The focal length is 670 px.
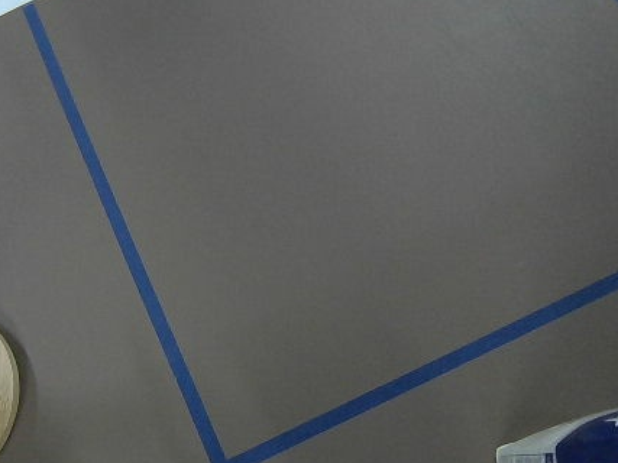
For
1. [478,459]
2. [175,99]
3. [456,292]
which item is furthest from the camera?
[175,99]

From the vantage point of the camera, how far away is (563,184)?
18.34 inches

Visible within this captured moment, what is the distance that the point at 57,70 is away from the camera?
508mm

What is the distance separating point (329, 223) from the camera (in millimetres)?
460

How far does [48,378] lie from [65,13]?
0.29 m

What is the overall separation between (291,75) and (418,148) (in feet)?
0.35

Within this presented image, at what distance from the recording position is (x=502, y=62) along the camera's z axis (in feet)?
1.64

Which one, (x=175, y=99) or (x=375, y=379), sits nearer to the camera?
(x=375, y=379)

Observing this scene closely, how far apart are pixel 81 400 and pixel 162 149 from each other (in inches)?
7.24

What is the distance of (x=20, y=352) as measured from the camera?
434mm

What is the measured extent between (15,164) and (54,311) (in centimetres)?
12.0

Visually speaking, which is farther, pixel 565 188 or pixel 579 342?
pixel 565 188

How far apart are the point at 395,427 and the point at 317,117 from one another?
0.22 m

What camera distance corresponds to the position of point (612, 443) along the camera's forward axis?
263 millimetres

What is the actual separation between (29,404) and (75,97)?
8.98 inches

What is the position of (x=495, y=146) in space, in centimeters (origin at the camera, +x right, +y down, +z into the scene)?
(12.6, -5.7, 47.6)

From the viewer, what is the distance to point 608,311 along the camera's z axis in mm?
436

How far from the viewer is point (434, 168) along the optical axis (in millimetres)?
472

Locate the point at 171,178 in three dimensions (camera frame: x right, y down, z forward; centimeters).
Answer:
(-9.8, -3.8, 47.5)

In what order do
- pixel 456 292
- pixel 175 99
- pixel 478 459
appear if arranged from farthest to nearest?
pixel 175 99 > pixel 456 292 > pixel 478 459

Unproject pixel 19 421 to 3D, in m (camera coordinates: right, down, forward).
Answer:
(-0.188, 0.124, 0.418)

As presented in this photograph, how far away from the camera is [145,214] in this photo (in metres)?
0.47

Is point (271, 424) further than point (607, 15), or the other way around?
point (607, 15)
